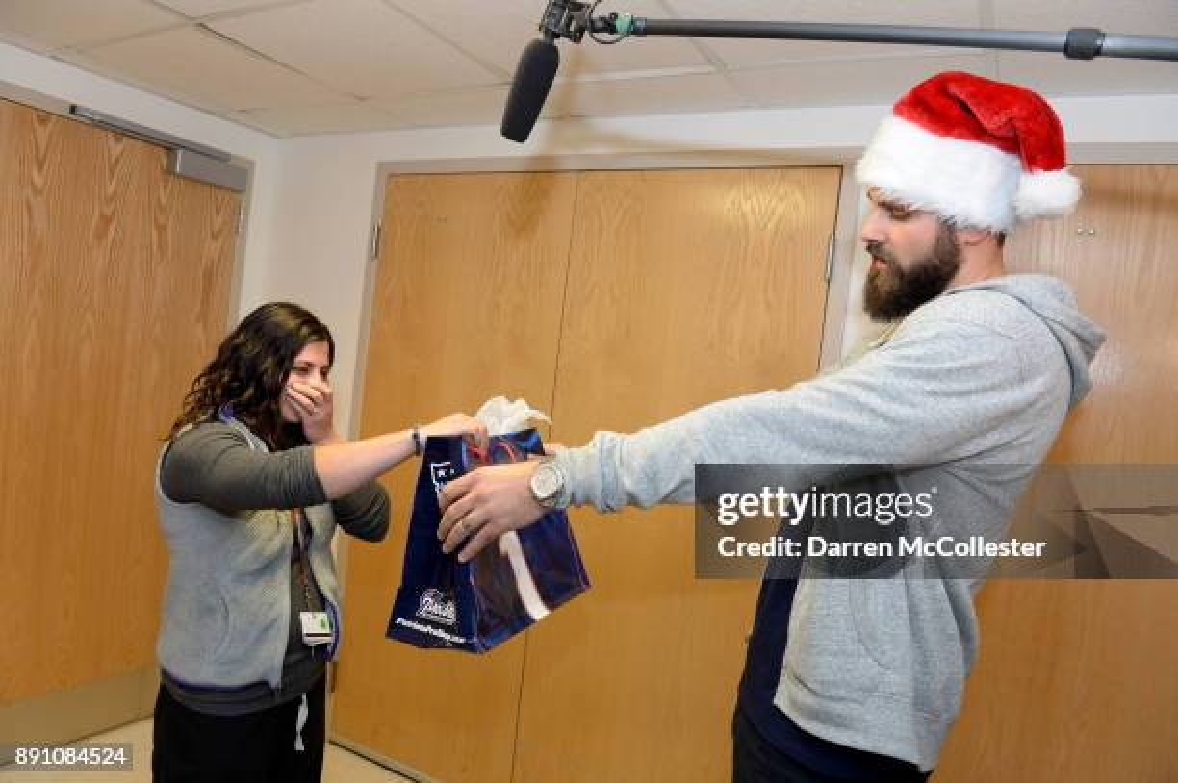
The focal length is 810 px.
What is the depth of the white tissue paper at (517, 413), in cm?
128.0
